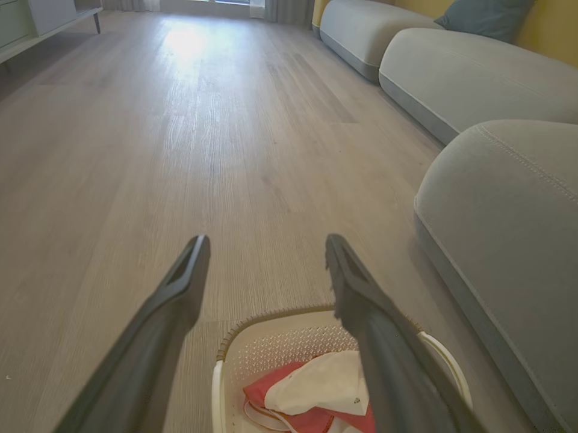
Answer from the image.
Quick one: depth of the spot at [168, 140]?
99.2 cm
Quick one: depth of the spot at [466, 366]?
55.9 cm
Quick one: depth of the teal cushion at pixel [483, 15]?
140.0 cm
